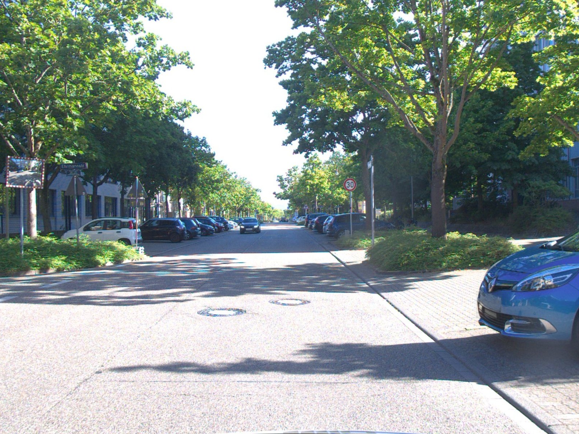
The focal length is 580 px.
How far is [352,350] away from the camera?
22.7 feet

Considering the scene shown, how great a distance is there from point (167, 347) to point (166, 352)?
10.9 inches

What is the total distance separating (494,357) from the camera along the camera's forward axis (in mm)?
6386

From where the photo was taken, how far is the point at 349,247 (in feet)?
86.9

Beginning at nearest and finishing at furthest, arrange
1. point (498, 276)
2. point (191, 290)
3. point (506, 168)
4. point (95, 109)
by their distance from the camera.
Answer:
point (498, 276)
point (191, 290)
point (95, 109)
point (506, 168)

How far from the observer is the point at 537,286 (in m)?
6.15

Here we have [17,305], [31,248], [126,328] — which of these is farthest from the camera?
[31,248]

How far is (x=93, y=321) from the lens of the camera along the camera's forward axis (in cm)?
875

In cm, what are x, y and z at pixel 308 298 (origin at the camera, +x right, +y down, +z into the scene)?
(37, 149, 1118)

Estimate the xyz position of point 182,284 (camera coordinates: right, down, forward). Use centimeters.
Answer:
(-249, 149, 1364)

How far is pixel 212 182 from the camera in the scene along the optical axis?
6879 centimetres

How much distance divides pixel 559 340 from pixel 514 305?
0.54 metres

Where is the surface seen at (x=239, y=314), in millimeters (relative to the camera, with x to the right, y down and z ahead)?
(-805, 1497, 9418)

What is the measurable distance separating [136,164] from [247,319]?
73.8 ft

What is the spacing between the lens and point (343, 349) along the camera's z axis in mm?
6949

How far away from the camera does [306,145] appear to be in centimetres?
3415

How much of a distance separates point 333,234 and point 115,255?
1752cm

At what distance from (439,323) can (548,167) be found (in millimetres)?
26852

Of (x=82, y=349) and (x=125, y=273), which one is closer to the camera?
(x=82, y=349)

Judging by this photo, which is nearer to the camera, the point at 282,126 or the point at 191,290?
the point at 191,290

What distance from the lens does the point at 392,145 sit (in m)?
32.2

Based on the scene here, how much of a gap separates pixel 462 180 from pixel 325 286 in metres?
29.6

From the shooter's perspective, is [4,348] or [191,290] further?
[191,290]
